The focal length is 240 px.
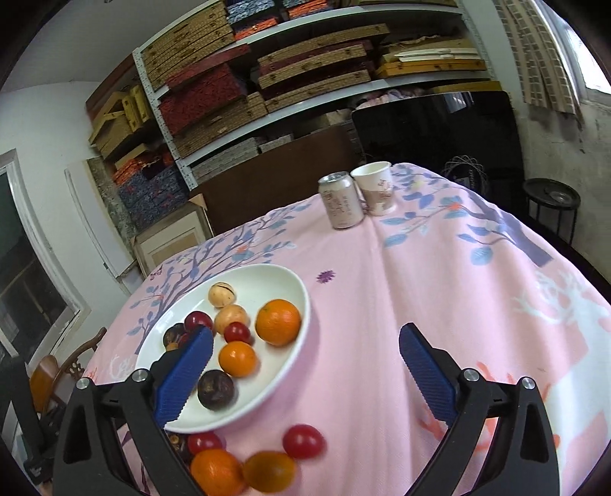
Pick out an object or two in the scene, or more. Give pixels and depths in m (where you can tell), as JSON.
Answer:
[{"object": "red tomato", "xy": [303, 442], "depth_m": 0.127}, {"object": "drink can", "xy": [341, 206], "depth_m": 0.386}, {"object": "white plate", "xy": [270, 364], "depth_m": 0.215}, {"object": "paper cup", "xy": [377, 187], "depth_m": 0.367}, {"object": "smaller orange fruit", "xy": [269, 470]}]

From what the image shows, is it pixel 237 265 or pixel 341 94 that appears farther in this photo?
pixel 341 94

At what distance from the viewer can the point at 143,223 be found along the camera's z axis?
4.358 feet

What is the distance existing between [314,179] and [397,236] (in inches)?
34.00

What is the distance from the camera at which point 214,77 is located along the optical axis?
0.775m

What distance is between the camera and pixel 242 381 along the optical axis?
20.6cm

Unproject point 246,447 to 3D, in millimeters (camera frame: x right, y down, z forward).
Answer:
(-52, 162, 151)

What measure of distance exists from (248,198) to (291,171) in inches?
10.17

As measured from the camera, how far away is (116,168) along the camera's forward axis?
113.6 centimetres

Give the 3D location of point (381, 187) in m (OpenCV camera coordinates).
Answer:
(0.124, -0.122, 0.366)

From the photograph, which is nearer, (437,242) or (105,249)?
(437,242)

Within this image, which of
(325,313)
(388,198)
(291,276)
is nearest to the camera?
(325,313)

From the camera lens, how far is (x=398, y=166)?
22.10 inches

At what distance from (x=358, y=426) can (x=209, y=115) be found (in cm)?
127.0

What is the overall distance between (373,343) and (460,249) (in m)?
0.149

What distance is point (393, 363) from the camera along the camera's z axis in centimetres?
17.4

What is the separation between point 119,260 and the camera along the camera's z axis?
3.863ft

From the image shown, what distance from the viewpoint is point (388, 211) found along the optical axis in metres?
0.392
